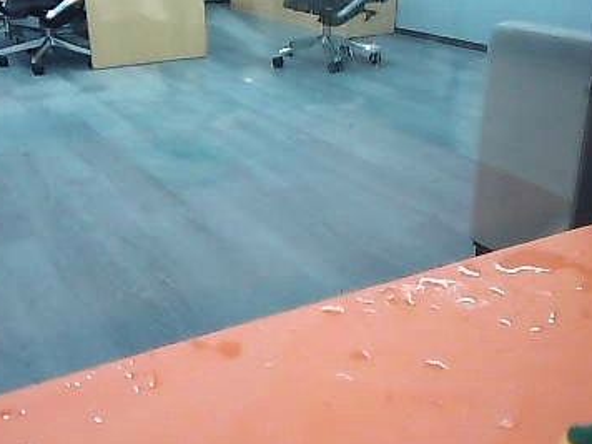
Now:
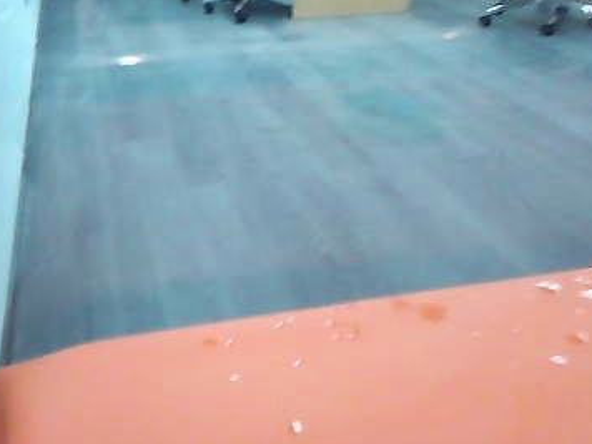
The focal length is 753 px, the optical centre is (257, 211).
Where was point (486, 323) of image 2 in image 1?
[279, 352]
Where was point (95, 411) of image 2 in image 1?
out of view
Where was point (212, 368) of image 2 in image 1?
[7, 440]
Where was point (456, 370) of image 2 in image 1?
[252, 401]
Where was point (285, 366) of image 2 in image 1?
[84, 425]
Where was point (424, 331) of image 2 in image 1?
[222, 368]
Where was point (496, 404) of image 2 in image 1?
[290, 429]
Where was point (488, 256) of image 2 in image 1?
[301, 284]
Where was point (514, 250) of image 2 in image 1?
[324, 274]
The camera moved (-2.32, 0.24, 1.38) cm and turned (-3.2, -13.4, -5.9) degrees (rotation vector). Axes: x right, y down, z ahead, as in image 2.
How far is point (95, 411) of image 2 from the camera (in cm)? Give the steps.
Match in image 1: out of view, so can't triangulate
Estimated depth ≈ 43.1 cm
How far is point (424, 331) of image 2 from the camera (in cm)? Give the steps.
Match in image 1: (222, 368)
Lens distortion: small
Corrected for the turn = (222, 368) rotated by (3.2, 13.4, 5.9) degrees = (385, 331)
Shift in x = 385 - 424 = -39 px
Pixels from centre = 385 - 257 = 128 px
Depth = (focal length · move right - pixels from centre · move ahead) / shift = (753 · (-2.32) - 128 · 1.38) / (-39) = (-1746.96 - 176.64) / (-39) = -1923.6 / (-39) = 49.3 cm
